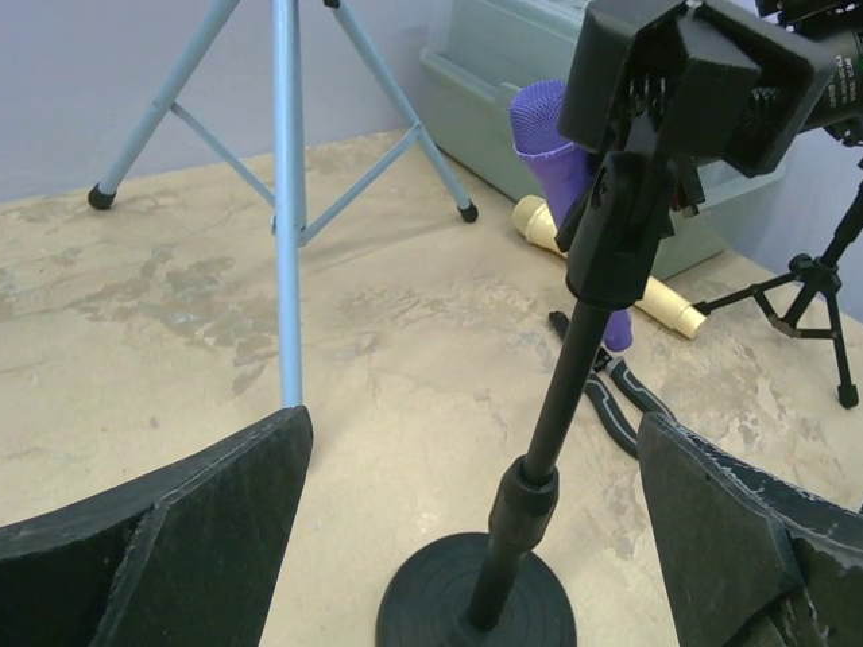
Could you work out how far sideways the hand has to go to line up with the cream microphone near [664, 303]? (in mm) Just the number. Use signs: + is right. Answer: 163
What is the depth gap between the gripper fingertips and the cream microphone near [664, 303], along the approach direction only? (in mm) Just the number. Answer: 311
